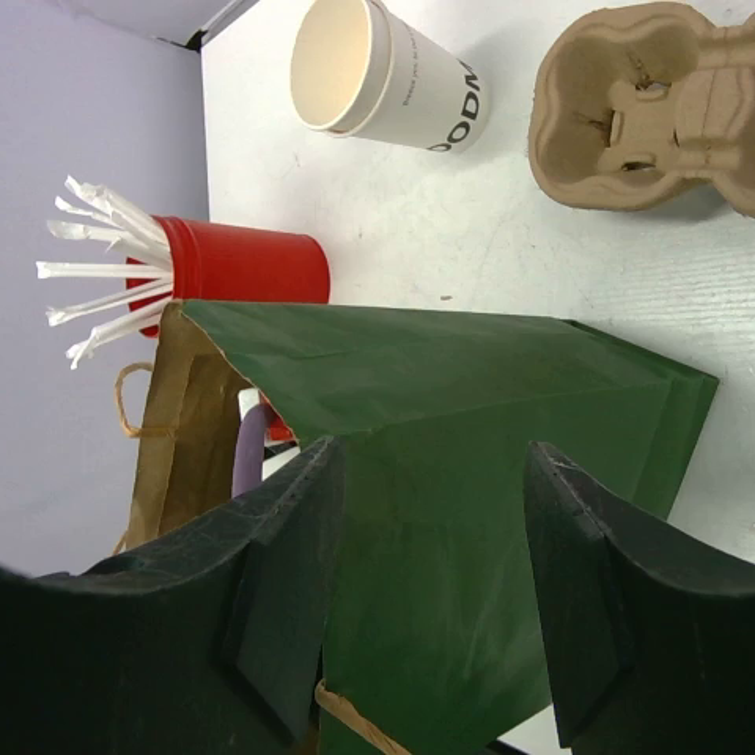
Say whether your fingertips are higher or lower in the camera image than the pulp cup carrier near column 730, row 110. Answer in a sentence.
In the camera image, the fingertips appear lower than the pulp cup carrier near column 730, row 110.

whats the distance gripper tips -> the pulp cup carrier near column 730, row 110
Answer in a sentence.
The gap from the gripper tips to the pulp cup carrier near column 730, row 110 is around 24.4 centimeters.

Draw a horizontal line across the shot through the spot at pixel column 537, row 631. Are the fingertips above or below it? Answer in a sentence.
The fingertips appear above the spot at pixel column 537, row 631 in the shot.

